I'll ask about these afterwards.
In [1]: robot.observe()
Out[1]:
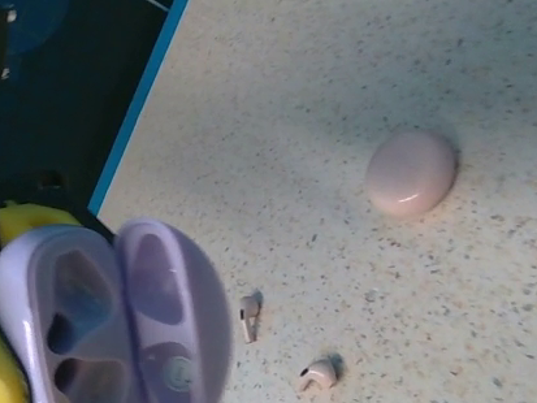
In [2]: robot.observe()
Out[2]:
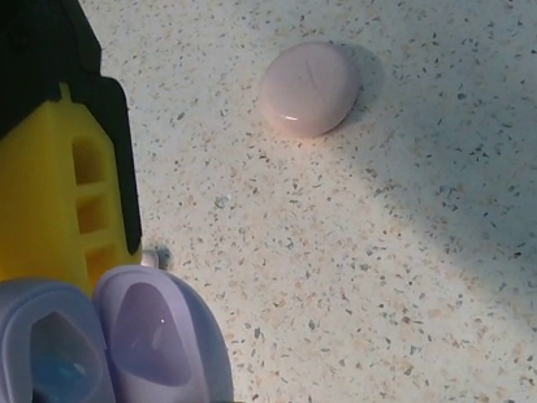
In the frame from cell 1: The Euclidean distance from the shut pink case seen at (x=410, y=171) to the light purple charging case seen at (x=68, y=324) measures 22.2 centimetres.
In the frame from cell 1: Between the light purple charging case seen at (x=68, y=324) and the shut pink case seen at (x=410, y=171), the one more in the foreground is the light purple charging case.
